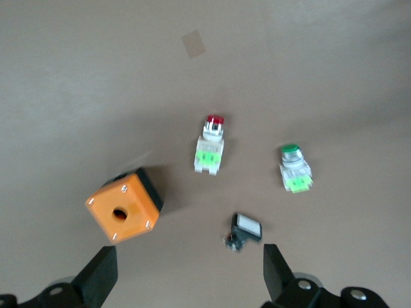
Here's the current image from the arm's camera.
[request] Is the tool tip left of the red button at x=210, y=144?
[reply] Yes
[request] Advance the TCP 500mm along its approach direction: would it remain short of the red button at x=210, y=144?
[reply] No
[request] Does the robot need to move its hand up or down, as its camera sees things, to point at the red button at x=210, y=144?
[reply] Up
